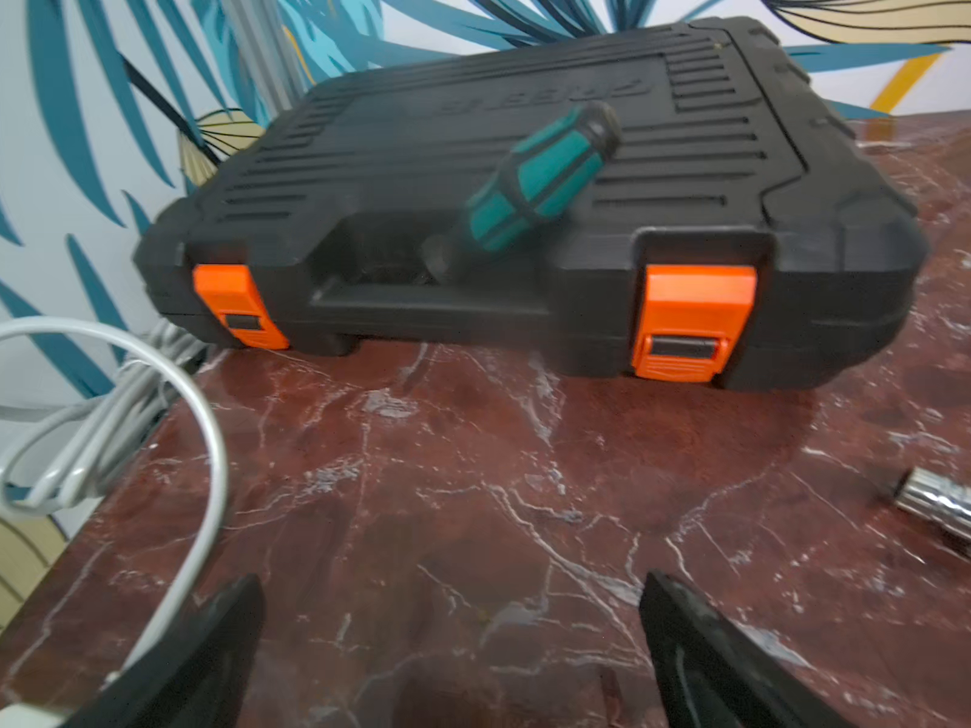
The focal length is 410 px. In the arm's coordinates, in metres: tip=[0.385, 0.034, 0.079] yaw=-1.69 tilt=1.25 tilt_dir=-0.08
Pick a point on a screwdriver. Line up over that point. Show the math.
Screwdriver: pixel (538, 182)
Spot straight below the gripper: (476, 658)
Offset right in the image ≈ 0.038 m
Offset up in the image ≈ 0.118 m
Image right, in the arm's axes = (cos(yaw), sin(yaw)) = (cos(-1.69), sin(-1.69)) = (-0.119, -0.993)
Image up, in the arm's axes = (-sin(yaw), cos(yaw)) = (0.993, -0.119)
Move = offset right · image right + offset up · image up = 0.038 · (-0.119, -0.993) + 0.118 · (0.993, -0.119) = (0.113, -0.052) m
New position = tip + move = (0.385, 0.034) + (0.113, -0.052) = (0.498, -0.018) m
Length of the move = √(0.113² + (-0.052)²) = 0.124 m
Already lined up (within 0.02 m)? 0.124 ≥ 0.02, so no
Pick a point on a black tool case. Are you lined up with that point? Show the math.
Black tool case: pixel (405, 126)
Spot straight below the gripper: (476, 658)
Offset right in the image ≈ -0.026 m
Offset up in the image ≈ 0.260 m
Image right, in the arm's axes = (cos(yaw), sin(yaw)) = (cos(-1.69), sin(-1.69)) = (-0.119, -0.993)
Image up, in the arm's axes = (-sin(yaw), cos(yaw)) = (0.993, -0.119)
Move = offset right · image right + offset up · image up = -0.026 · (-0.119, -0.993) + 0.260 · (0.993, -0.119) = (0.261, -0.005) m
New position = tip + move = (0.385, 0.034) + (0.261, -0.005) = (0.646, 0.029) m
Length of the move = √(0.261² + (-0.005)²) = 0.261 m
Lined up (within 0.02 m)? 0.261 ≥ 0.02, so no
